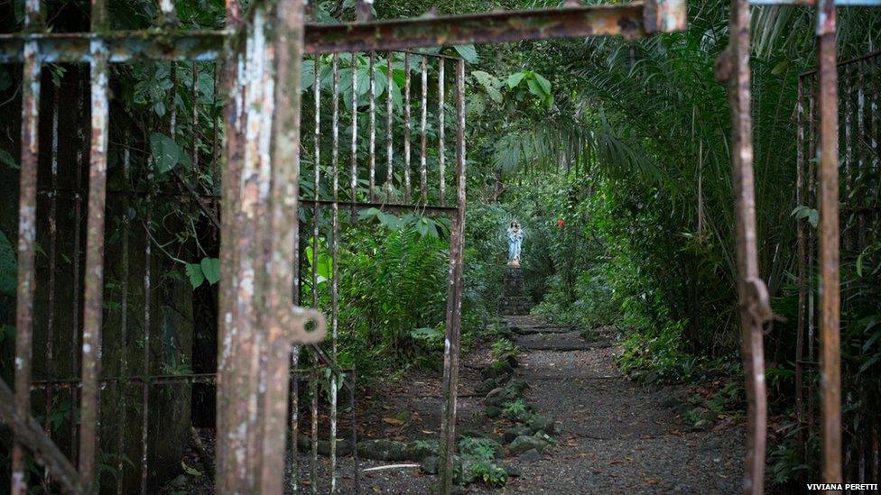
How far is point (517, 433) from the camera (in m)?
6.361
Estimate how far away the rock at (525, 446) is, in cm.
601.2
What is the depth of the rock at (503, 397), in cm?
777.3
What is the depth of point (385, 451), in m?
5.582
